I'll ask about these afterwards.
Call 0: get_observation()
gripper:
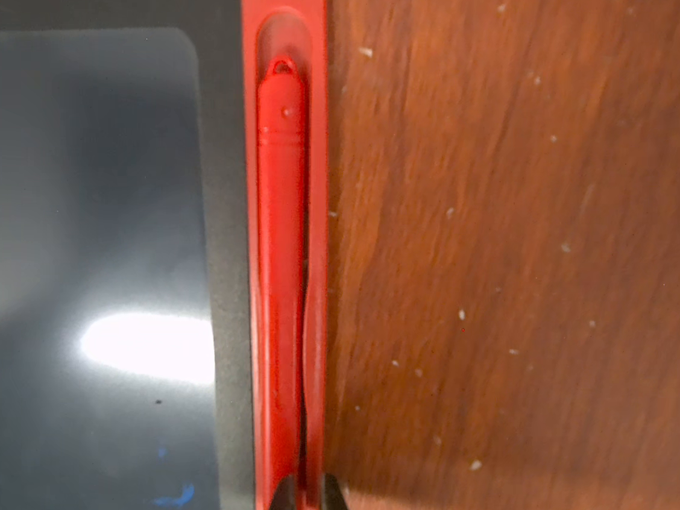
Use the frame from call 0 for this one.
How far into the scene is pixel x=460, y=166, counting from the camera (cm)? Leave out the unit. 8.1
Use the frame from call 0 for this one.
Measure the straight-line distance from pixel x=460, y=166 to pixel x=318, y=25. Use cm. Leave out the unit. 3.6
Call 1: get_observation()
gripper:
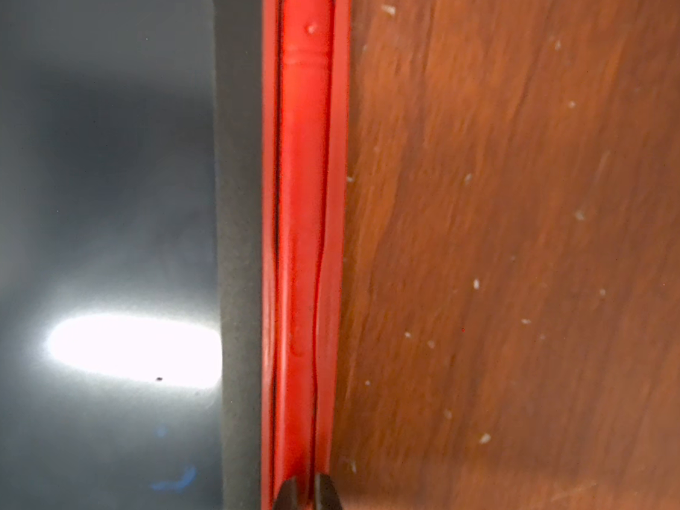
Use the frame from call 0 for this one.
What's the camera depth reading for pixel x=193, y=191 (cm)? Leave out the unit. 8.3
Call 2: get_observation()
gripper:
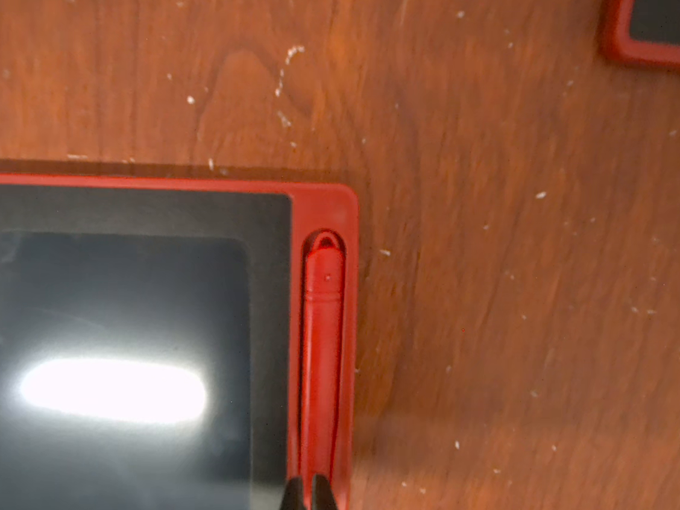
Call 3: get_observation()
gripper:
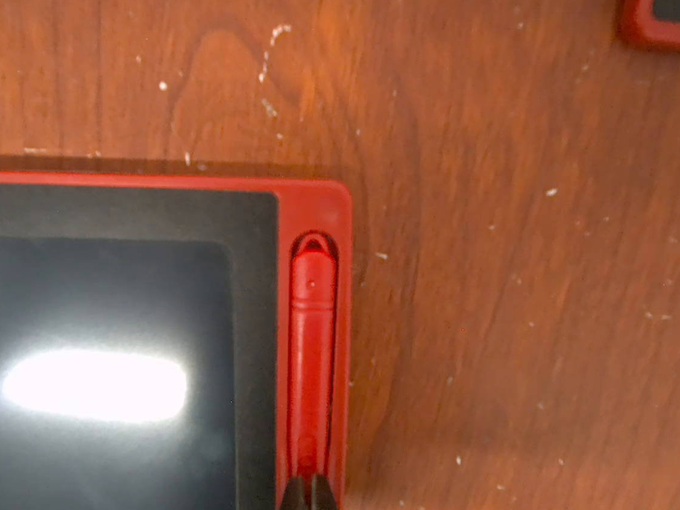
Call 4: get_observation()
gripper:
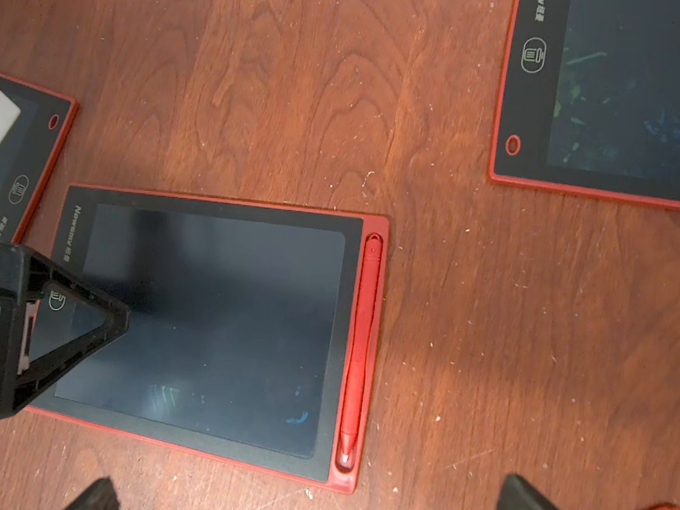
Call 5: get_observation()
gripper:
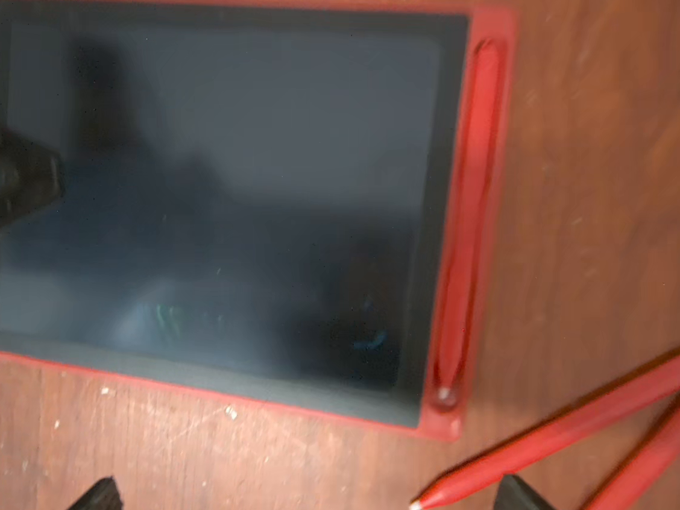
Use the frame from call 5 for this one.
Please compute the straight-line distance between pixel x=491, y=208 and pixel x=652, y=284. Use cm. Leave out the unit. 5.8
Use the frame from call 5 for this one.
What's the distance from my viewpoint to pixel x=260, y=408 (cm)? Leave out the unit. 15.4
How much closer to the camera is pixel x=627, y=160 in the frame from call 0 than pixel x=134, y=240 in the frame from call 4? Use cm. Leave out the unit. 17.2
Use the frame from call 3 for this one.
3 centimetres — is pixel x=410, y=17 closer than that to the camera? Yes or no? no
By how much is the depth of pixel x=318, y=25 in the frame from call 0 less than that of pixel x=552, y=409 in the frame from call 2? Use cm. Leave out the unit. 3.4
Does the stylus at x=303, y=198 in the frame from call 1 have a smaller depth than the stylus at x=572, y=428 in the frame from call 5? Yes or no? yes
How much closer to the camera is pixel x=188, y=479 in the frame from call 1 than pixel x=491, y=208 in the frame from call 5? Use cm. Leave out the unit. 5.2
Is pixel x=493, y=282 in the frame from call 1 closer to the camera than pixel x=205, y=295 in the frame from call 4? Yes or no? yes
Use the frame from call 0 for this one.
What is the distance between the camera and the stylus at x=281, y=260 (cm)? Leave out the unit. 8.2
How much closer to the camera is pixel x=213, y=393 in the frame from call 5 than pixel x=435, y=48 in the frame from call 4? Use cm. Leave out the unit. 10.1
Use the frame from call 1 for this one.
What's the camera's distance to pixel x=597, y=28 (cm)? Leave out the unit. 7.8
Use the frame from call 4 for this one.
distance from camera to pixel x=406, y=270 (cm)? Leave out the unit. 23.1
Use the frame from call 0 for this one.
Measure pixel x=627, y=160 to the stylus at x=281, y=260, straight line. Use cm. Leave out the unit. 6.7
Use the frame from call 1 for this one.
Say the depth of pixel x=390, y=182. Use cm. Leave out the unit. 8.3
